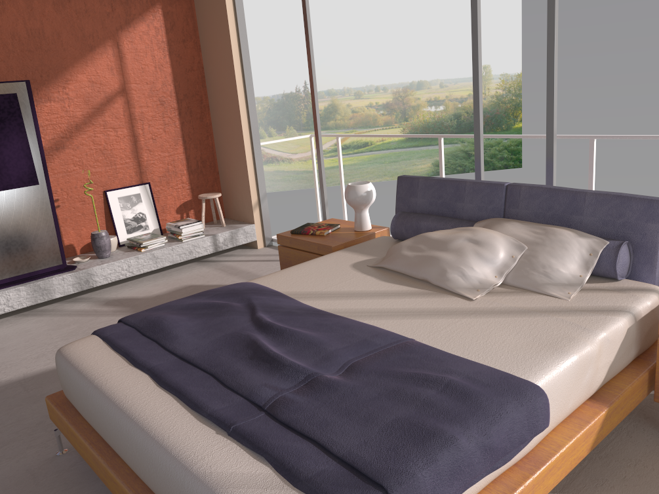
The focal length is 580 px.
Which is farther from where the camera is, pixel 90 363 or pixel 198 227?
pixel 198 227

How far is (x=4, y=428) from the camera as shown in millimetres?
3092

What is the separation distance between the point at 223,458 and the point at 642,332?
1.87 meters

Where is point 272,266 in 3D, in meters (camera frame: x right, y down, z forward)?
(-0.54, 0.19, 5.46)

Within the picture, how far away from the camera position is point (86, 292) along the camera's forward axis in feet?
17.2

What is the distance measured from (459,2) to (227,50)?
18.2 metres

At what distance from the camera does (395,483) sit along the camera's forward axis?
60.0 inches

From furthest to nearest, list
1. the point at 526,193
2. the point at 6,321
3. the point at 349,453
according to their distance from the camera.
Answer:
1. the point at 6,321
2. the point at 526,193
3. the point at 349,453

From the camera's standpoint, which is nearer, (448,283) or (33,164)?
(448,283)

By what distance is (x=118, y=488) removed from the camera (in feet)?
6.92

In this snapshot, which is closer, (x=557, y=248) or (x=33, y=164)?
(x=557, y=248)

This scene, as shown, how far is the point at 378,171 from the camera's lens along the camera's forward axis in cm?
2296

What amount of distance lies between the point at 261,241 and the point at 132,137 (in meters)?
1.64

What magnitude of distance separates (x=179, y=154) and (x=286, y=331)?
4.04 metres

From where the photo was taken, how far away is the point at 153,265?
536 cm

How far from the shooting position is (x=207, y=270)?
555 cm

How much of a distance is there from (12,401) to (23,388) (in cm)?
14

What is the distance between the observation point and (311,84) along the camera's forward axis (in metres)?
5.05

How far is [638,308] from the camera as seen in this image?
8.19 feet

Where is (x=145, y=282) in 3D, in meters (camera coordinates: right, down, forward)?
(-1.70, 0.33, 5.35)

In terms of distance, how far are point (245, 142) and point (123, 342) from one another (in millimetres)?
3569

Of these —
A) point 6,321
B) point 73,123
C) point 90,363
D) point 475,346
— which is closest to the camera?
point 475,346

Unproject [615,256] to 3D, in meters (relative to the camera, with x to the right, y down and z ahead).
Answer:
(1.34, 0.04, 2.74)
